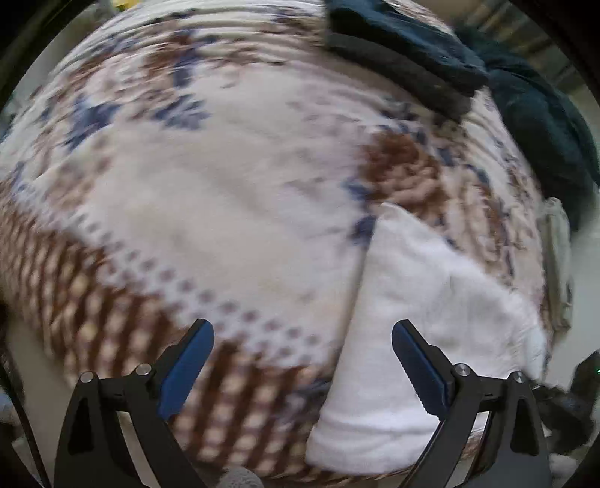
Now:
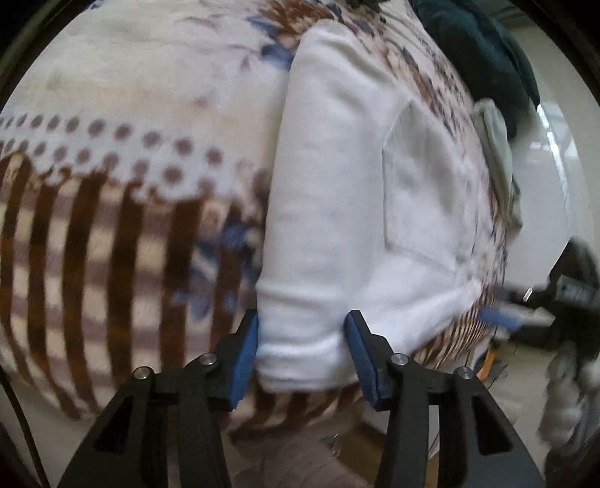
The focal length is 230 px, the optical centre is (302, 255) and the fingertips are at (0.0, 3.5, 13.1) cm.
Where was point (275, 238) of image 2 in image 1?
[335, 386]
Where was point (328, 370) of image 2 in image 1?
[351, 464]
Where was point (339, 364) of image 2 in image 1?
[358, 462]
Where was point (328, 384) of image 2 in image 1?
[348, 471]
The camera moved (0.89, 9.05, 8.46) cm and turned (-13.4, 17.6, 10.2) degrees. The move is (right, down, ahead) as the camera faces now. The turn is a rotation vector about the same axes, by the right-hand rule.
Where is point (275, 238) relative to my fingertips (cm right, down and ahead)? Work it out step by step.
Match in image 1: (335, 386)
Lens distortion: too large to triangulate
Estimated depth: about 12.4 cm
Right of the camera = (x - centre x) * depth / focal length = (275 - 302) * 12.4 / 230 = -1.5 cm
Down from the camera = (y - centre y) * depth / focal length = (238 - 255) * 12.4 / 230 = -0.9 cm
From the fingertips = (right, down, depth) - fingertips = (-1.5, -0.9, 12.4) - (0.0, 3.5, 13.1) = (-1.5, -4.4, -0.7) cm
Between the fingers? no
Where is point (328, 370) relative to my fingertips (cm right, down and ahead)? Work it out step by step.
Match in image 1: (351, 464)
Lens distortion: too large to triangulate
Estimated depth: about 13.0 cm
Right of the camera: about 1.6 cm
Down from the camera: about 7.2 cm
From the fingertips = (right, down, depth) - fingertips = (1.6, 7.2, 13.0) - (0.0, 3.5, 13.1) = (1.6, 3.7, -0.1) cm
Between the fingers? no
